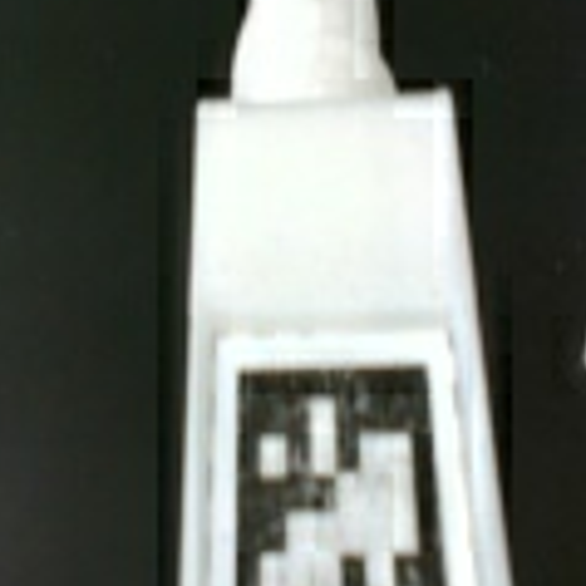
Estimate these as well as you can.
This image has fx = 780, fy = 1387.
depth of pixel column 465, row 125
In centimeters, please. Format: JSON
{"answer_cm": 18.6}
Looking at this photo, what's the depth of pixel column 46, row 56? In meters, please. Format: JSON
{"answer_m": 0.207}
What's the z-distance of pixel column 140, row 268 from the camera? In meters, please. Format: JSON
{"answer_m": 0.177}
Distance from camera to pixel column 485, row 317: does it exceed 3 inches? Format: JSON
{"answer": true}
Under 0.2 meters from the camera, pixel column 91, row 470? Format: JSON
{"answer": true}
